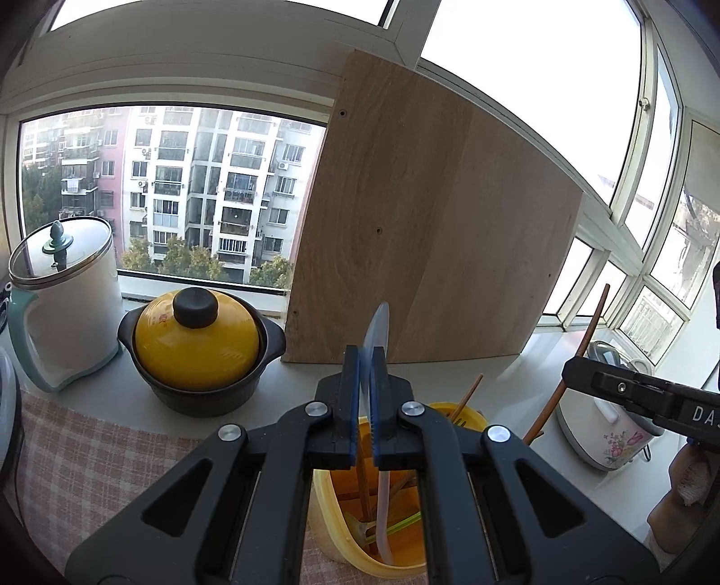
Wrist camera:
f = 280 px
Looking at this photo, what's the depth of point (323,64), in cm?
24.1
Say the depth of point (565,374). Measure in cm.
11.7
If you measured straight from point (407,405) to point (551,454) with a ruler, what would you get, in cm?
47.5
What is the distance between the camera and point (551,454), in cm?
32.6
